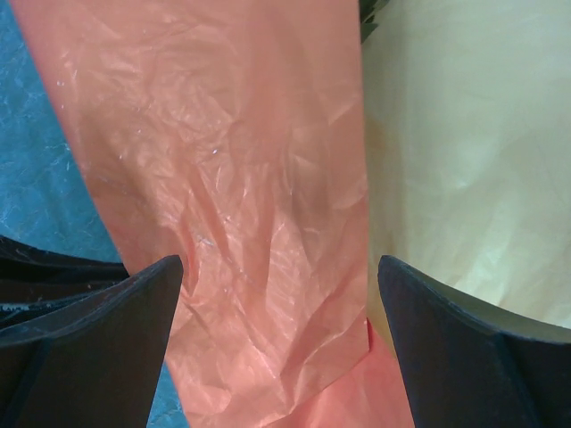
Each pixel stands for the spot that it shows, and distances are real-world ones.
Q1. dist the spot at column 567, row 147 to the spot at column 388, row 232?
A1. 4.3 in.

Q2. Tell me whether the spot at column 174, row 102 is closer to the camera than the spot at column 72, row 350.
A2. No.

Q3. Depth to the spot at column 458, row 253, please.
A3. 8.6 in.

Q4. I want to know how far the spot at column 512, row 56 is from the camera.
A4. 7.7 in.

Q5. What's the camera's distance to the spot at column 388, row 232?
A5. 9.0 in.

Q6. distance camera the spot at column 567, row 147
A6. 7.6 in.

